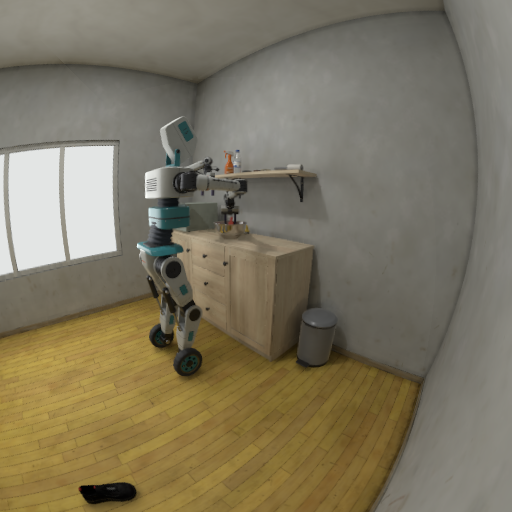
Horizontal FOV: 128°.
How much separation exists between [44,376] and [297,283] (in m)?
2.02

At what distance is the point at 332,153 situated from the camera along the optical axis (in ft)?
4.52

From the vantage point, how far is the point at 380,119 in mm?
1094

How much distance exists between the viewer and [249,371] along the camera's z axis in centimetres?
143.0

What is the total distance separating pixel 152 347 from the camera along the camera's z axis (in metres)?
1.59

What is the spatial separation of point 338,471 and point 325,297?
118.3 centimetres

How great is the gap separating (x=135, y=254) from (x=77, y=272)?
0.67 m

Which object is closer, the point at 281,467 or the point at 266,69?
the point at 281,467

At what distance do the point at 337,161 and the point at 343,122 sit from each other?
0.28m

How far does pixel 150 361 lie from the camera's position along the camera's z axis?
4.690ft

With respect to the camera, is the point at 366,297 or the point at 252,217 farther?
the point at 252,217

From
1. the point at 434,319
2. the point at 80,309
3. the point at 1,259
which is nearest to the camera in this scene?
the point at 434,319

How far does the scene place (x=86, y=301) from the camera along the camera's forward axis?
1.88m

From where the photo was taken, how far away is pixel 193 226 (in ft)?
6.61

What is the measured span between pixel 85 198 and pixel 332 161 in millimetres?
2206

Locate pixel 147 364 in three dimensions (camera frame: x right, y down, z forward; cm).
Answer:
(-78.0, 78.0, 139.3)

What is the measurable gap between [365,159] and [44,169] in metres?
2.65

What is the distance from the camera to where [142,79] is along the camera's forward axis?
174.0 centimetres

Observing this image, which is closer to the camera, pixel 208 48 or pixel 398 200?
pixel 398 200

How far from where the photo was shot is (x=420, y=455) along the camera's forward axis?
44.6cm

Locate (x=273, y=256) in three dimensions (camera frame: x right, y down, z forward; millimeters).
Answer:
(99, 3, 1299)

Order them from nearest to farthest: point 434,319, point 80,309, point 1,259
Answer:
point 434,319
point 1,259
point 80,309

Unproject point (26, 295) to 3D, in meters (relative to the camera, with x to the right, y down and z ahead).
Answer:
(-2.180, 0.375, 1.369)
